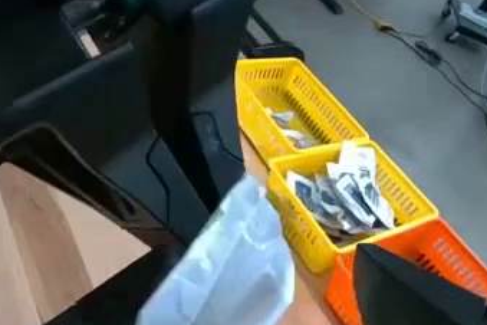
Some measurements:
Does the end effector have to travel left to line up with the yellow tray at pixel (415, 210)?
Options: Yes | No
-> No
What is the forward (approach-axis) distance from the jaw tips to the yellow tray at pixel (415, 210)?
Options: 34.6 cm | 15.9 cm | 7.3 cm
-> 34.6 cm
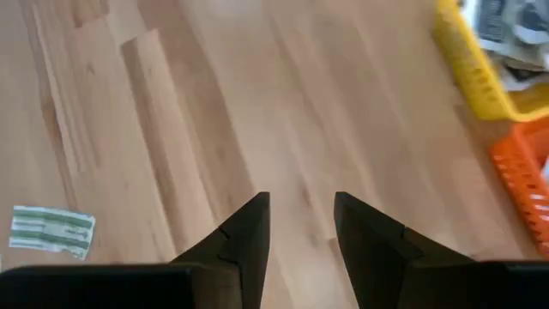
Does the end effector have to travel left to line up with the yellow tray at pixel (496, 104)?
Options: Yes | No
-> No
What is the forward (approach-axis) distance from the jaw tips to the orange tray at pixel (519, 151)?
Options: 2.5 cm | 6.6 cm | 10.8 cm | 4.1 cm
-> 6.6 cm
